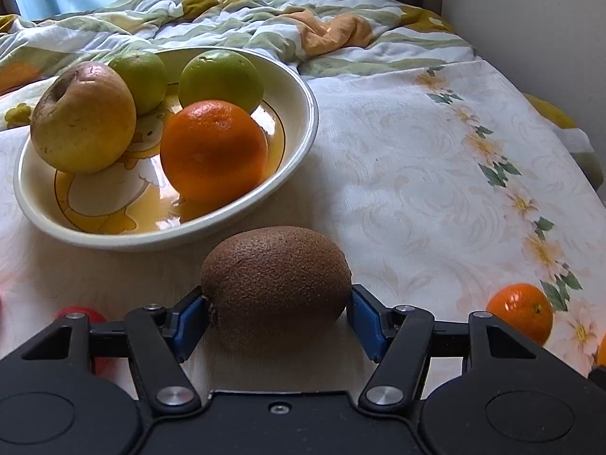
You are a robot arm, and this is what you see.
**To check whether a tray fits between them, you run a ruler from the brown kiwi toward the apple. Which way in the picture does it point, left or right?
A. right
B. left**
B

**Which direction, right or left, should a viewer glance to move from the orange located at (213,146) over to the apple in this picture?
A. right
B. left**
B

